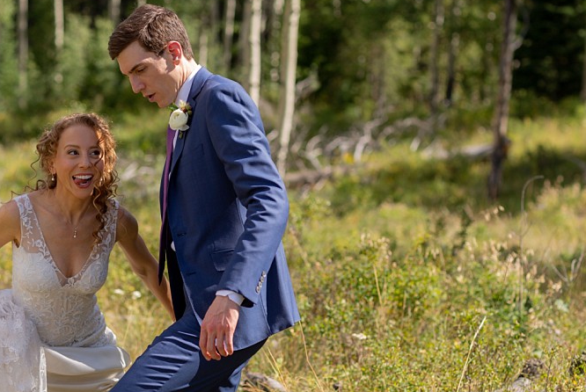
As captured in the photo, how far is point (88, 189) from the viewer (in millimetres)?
3359

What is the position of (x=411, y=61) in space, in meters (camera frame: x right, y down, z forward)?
(4.21, -4.78, 30.82)

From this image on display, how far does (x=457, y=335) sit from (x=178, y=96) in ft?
8.46

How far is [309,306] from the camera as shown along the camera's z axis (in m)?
5.26

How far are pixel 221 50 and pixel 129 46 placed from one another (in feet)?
92.3

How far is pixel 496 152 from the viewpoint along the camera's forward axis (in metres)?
16.9

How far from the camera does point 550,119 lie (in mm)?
22502

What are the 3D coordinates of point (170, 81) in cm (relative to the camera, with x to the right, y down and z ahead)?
(-43, -40, 297)

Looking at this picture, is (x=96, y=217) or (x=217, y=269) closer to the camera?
(x=217, y=269)

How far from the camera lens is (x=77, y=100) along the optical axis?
97.4 feet

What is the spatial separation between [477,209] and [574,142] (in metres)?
5.79

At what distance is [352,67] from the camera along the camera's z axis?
30.9 m

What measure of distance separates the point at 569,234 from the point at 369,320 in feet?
25.8

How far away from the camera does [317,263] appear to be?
5.53 m

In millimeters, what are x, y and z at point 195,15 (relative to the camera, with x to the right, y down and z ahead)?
(-3782, -7019, 33127)

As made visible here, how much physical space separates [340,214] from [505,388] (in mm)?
11769

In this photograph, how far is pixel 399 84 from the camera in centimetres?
3102

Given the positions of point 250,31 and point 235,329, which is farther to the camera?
point 250,31

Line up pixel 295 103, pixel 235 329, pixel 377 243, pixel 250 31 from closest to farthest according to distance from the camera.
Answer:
pixel 235 329 < pixel 377 243 < pixel 250 31 < pixel 295 103

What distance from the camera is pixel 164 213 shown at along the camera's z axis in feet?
9.86

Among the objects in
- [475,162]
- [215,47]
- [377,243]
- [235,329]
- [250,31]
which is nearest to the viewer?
[235,329]

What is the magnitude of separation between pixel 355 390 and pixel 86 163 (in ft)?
6.33

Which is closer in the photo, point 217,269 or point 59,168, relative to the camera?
point 217,269
